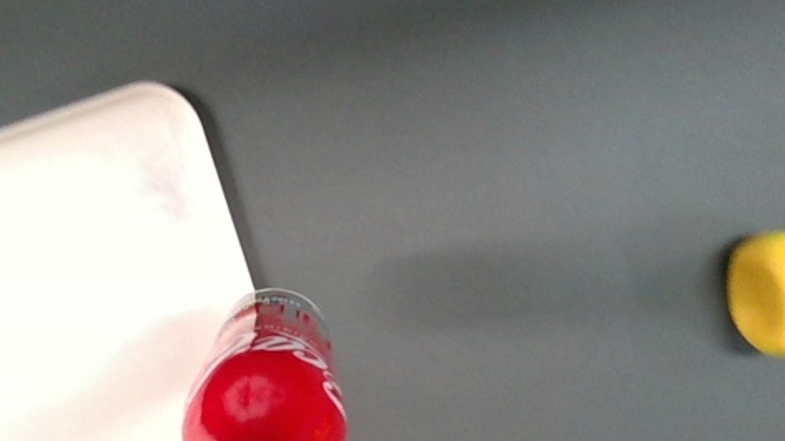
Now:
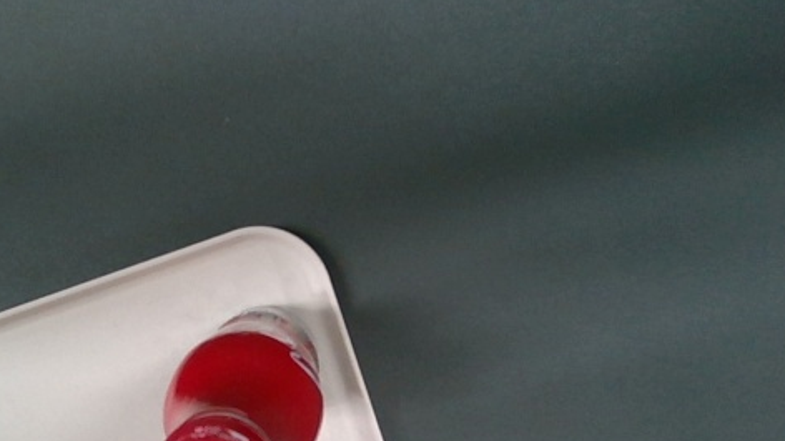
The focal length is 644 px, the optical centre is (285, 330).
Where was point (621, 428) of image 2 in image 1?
[424, 252]
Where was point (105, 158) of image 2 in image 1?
[32, 22]
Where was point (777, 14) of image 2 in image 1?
out of view
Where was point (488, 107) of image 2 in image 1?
out of view
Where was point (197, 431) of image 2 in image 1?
moved
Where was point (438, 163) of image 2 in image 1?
[288, 35]
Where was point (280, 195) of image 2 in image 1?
[166, 57]
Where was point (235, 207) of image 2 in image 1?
[132, 65]
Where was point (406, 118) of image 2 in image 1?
out of view
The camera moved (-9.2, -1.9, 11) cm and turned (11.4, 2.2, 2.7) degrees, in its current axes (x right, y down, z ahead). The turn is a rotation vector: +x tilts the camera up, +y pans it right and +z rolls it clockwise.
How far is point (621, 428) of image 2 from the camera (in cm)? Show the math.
Match in image 1: (424, 252)
Lens distortion: small
With the camera's turn undone = (424, 252) rotated by (-11.4, -2.2, -2.7) degrees = (397, 375)
Shift in x = 397 - 621 = -224 px
Pixels from centre = 397 - 285 = 112 px
Depth = (focal length * move right - pixels from centre * move ahead) / shift = (644 * (-9.2) - 112 * 11) / (-224) = (-5924.8 - 1232) / (-224) = -7156.8 / (-224) = 31.9 cm
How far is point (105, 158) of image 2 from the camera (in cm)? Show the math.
Match in image 1: (32, 22)
Lens distortion: small
With the camera's turn undone = (32, 22) rotated by (-11.4, -2.2, -2.7) degrees = (11, 176)
Shift in x = 11 - 105 = -94 px
Pixels from centre = 11 - 285 = -274 px
Depth = (focal length * move right - pixels from centre * move ahead) / shift = (644 * (-9.2) - (-274) * 11) / (-94) = (-5924.8 - (-3014)) / (-94) = -2910.8 / (-94) = 31.0 cm
